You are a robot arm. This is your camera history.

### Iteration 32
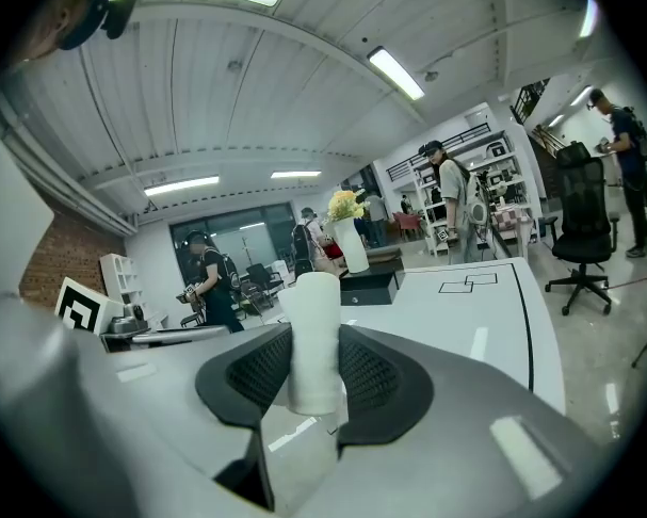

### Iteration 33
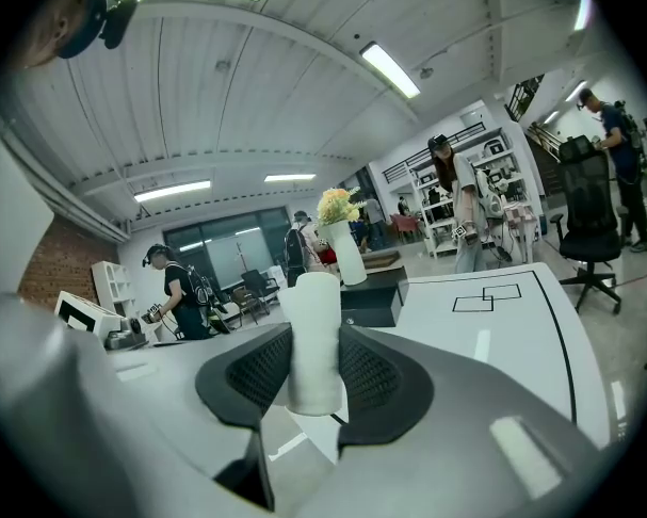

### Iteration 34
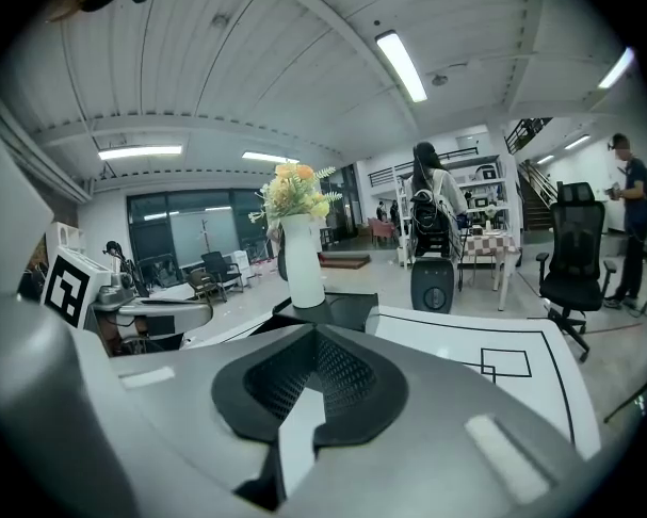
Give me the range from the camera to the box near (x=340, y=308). 1.2 feet
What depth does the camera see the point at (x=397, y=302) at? 6.6 feet
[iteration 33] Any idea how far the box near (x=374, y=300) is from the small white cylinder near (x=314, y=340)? 1.5 feet
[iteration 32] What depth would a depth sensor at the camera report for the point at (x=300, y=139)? 8.1 feet
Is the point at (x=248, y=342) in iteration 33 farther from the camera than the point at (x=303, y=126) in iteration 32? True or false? False
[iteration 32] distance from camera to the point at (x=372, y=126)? 8.4 feet
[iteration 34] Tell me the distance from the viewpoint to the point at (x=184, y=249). 9.8 feet
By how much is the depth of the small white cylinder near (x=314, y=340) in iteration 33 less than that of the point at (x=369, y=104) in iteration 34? 5.7 feet
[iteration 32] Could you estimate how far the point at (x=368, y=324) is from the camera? 1.4 feet
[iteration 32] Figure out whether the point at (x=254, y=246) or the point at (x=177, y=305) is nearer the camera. The point at (x=177, y=305)
